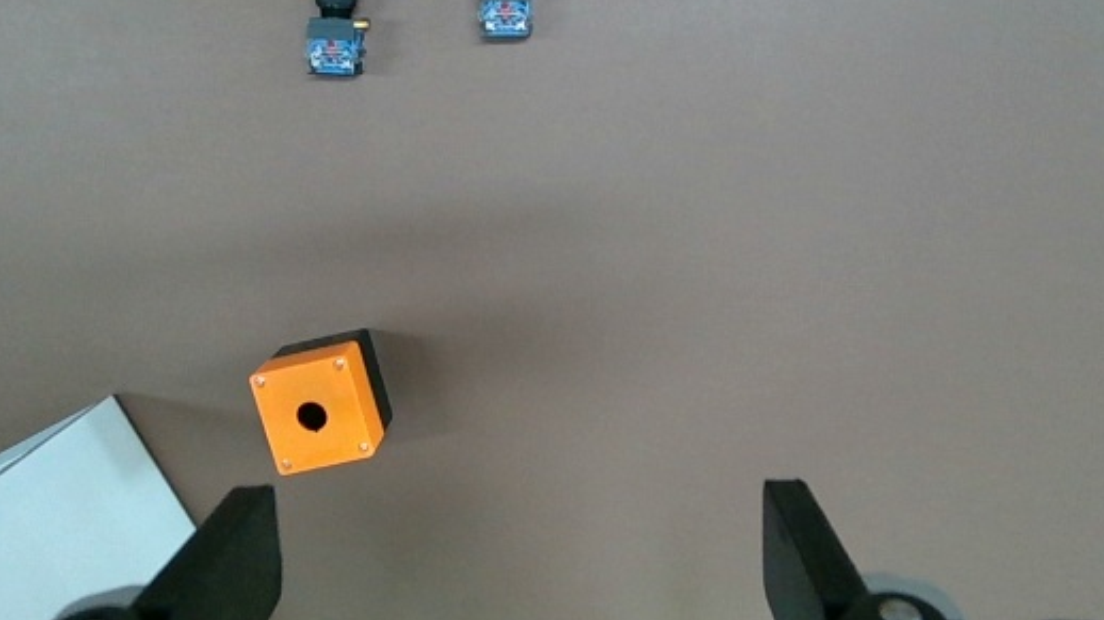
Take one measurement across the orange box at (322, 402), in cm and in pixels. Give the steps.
True size ≈ 8.8 cm
Endpoints: (262, 420), (383, 385)
Apparent size = sqrt((383 - 262)^2 + (420 - 385)^2) = 126 px
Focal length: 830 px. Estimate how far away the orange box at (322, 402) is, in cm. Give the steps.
Depth = focal length * true size / apparent size = 830 * 8.8 / 126 = 58.0 cm
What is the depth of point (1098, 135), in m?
0.61
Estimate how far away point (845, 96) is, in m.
0.60
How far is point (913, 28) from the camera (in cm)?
59.6
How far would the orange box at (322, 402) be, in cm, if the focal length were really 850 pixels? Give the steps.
Depth = focal length * true size / apparent size = 850 * 8.8 / 126 = 59.4 cm
